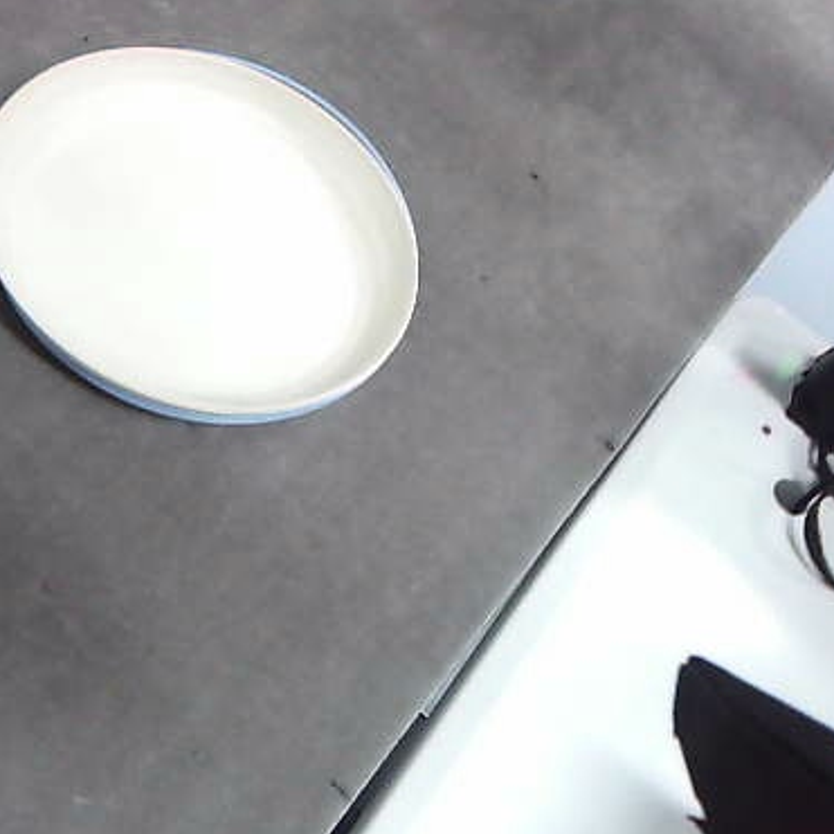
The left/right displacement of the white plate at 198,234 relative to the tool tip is 5.0 centimetres left.
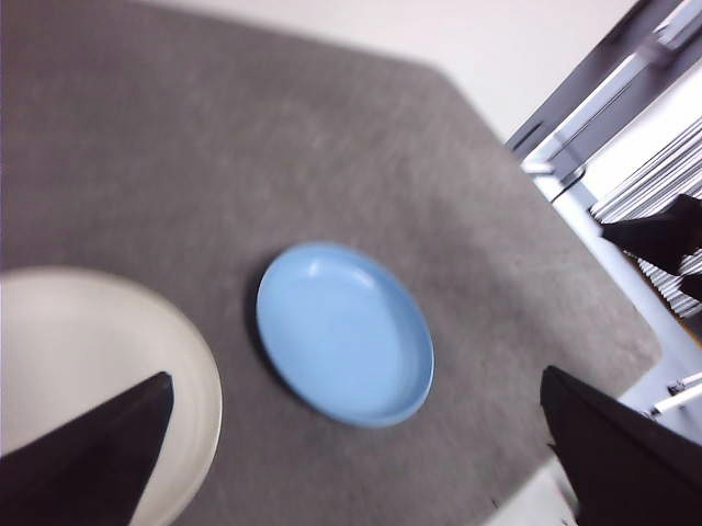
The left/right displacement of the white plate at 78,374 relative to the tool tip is 20.2 centimetres left.
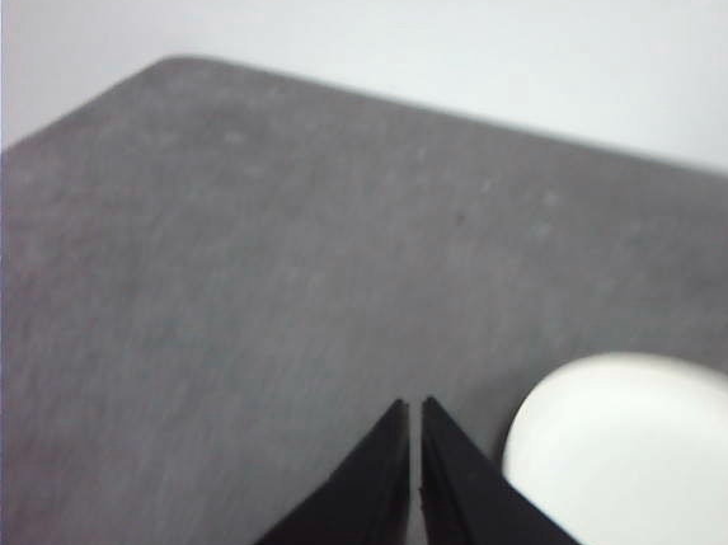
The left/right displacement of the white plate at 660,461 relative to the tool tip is 12.9 centimetres right.
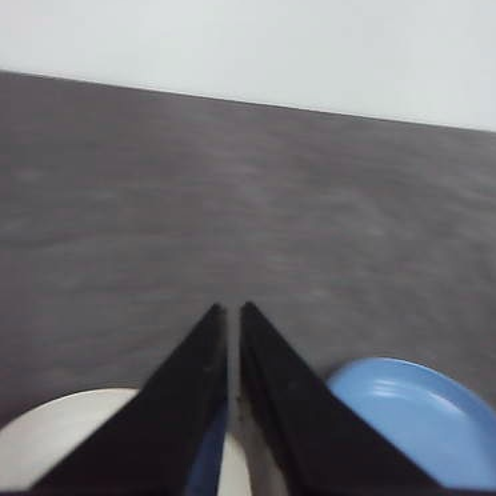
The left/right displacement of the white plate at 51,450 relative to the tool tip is 12.1 centimetres left.
